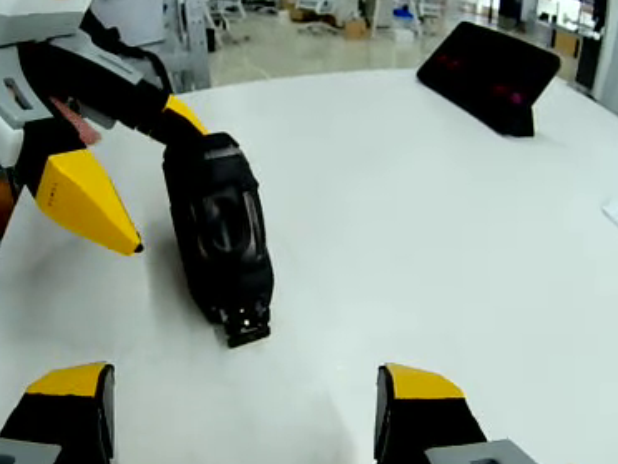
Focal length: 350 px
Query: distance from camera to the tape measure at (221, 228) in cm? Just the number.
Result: 16.2
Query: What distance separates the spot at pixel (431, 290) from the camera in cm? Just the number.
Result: 21.6
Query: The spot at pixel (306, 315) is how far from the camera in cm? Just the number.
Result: 20.1
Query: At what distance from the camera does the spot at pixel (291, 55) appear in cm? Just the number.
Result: 315.0
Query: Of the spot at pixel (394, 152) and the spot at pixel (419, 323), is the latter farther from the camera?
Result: no
